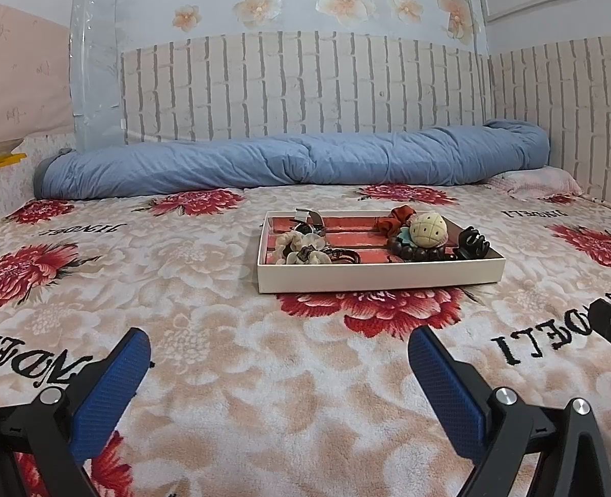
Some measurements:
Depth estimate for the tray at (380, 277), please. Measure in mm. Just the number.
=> 359
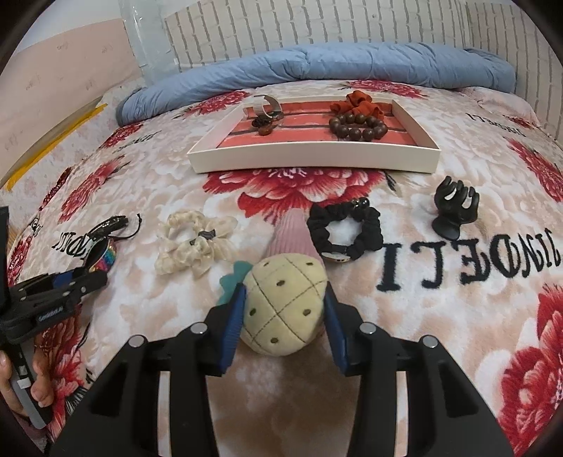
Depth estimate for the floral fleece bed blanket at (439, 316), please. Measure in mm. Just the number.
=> 113
